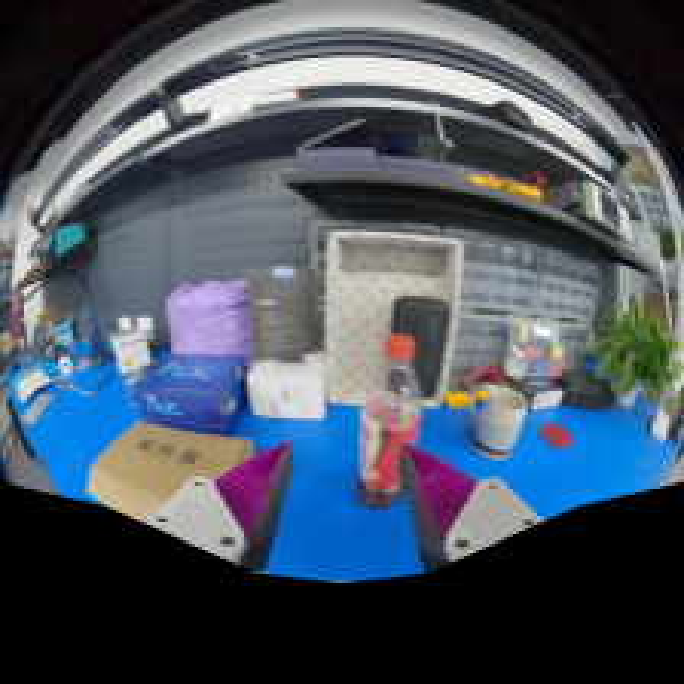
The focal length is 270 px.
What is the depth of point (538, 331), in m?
0.528
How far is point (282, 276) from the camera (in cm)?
51.3
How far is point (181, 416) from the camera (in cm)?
39.3
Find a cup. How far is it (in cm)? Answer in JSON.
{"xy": [502, 419], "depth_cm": 35.5}
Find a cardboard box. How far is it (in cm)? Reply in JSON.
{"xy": [138, 471], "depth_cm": 23.3}
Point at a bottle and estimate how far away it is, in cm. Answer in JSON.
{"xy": [392, 416], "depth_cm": 25.2}
